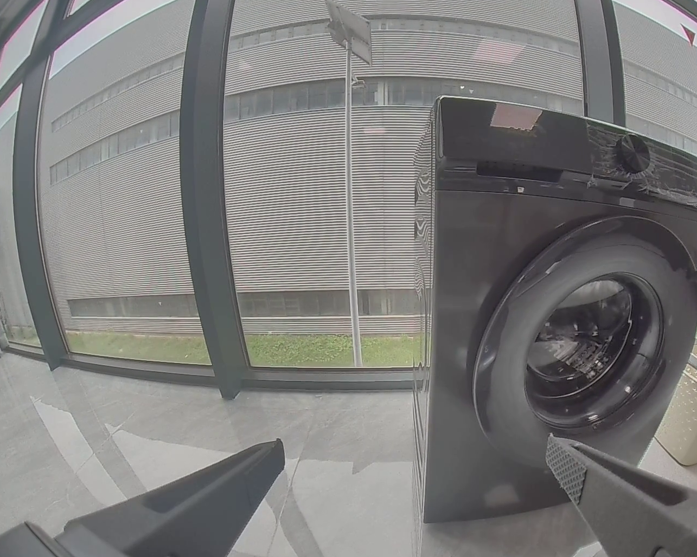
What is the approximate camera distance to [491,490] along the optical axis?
43.5 centimetres

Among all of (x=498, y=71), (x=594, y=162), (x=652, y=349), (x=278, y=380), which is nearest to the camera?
(x=594, y=162)

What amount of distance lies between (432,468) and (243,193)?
3.460 ft

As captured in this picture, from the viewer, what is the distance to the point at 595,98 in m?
0.685

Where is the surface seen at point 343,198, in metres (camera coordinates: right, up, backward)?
(-0.022, 0.283, -0.991)

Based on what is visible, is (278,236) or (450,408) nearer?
(450,408)

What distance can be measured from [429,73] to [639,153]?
80.0cm

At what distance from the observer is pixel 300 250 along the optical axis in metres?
1.060

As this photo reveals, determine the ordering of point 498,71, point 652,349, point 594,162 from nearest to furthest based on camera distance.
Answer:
point 594,162
point 652,349
point 498,71

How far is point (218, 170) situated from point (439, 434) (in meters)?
1.100

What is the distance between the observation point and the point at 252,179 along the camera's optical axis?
102.7cm

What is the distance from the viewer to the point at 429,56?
2.696 ft

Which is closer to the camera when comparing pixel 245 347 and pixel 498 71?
pixel 498 71

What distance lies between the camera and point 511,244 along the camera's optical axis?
325 millimetres

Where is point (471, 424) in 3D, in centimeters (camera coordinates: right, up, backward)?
(19.7, -24.4, -39.9)

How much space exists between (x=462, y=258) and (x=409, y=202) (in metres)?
0.665

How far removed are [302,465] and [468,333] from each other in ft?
2.210

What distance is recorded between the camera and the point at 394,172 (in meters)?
0.940

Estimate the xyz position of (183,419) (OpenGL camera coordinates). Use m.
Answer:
(-0.658, -0.519, -0.961)

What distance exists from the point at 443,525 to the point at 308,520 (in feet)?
1.068

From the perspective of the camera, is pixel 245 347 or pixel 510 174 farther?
pixel 245 347

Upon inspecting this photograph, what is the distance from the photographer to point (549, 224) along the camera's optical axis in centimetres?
31.0

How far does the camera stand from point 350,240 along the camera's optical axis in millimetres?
1021
